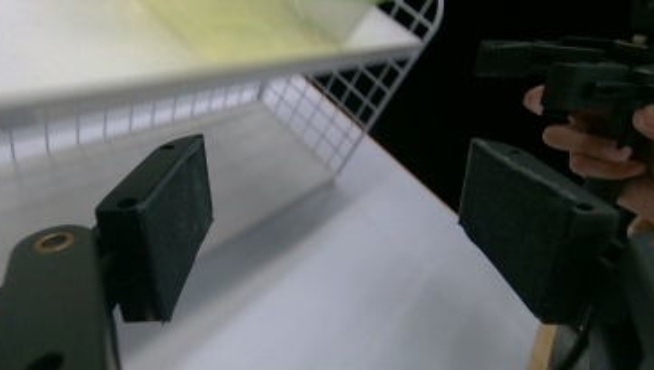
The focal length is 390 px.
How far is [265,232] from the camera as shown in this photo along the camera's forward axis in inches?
15.57

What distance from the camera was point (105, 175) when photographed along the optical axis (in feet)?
1.124

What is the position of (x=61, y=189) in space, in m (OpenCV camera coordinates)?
(-0.221, 0.004, 0.314)

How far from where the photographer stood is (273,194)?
0.428m

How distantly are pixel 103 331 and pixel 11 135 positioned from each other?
37.3cm

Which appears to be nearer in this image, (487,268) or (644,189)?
(644,189)

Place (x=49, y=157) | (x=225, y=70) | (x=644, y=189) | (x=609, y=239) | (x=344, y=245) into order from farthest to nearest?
(x=344, y=245) → (x=49, y=157) → (x=644, y=189) → (x=225, y=70) → (x=609, y=239)

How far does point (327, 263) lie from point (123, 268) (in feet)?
1.134

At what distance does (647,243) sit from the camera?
6.9 cm

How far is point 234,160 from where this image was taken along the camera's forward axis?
435 millimetres

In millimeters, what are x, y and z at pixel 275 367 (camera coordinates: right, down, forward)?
(-41, 144, 310)

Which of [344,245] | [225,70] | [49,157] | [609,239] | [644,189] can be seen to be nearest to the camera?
[609,239]

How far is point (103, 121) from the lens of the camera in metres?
0.382

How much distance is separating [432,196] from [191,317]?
40.1 centimetres

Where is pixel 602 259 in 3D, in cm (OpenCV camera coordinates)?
(5.2, 1.4, 7.6)

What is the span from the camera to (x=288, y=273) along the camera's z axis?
376 millimetres

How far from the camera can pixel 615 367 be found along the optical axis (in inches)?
2.60

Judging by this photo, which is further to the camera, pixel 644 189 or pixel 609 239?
pixel 644 189

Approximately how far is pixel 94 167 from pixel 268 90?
282 mm

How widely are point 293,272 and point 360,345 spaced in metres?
0.090

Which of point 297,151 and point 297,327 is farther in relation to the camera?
point 297,151

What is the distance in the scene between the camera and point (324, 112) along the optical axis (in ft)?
1.922
